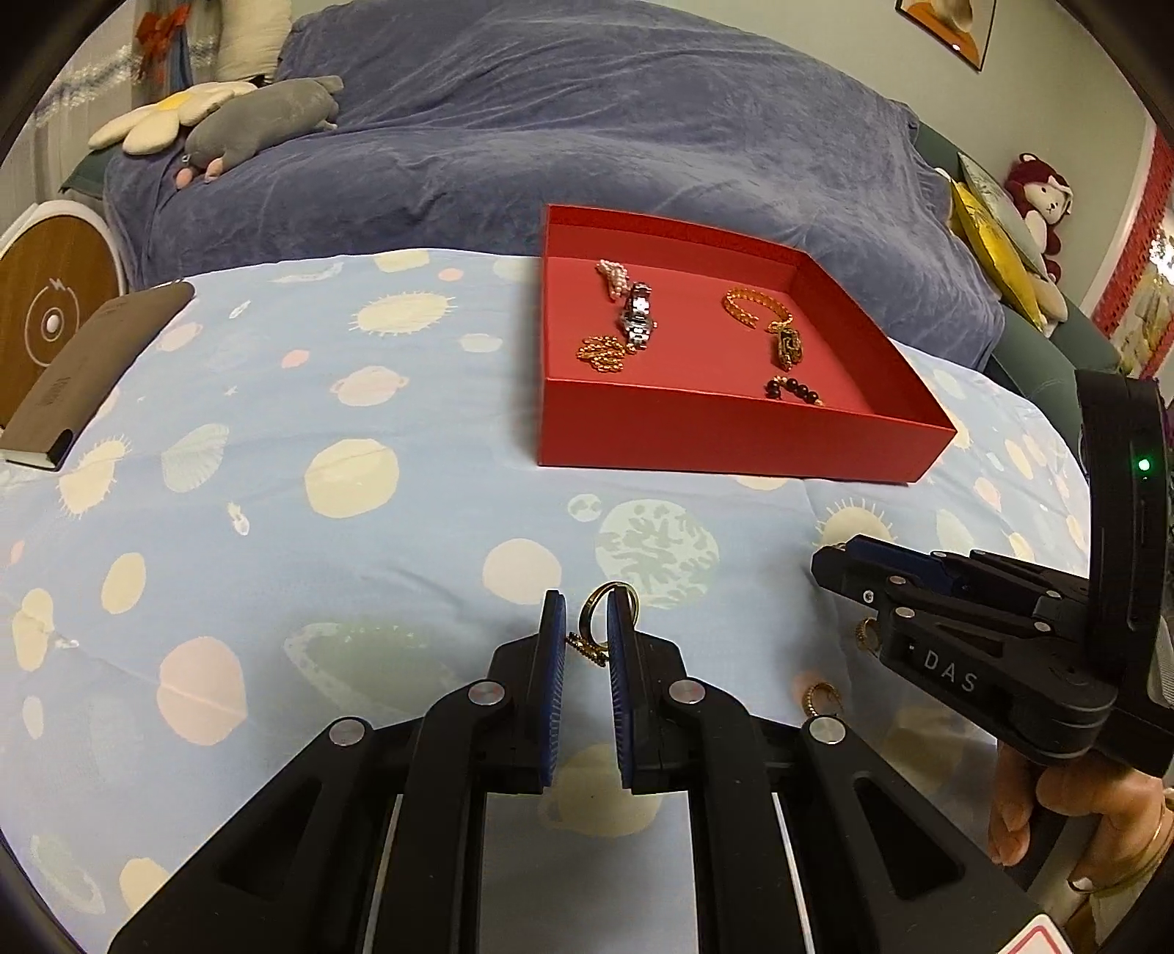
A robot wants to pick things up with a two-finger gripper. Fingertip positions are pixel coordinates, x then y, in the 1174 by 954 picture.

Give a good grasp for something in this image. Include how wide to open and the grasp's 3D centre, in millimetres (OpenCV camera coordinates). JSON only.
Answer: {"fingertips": [[595, 298], [674, 335]], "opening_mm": 62, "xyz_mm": [29, -119, 286]}

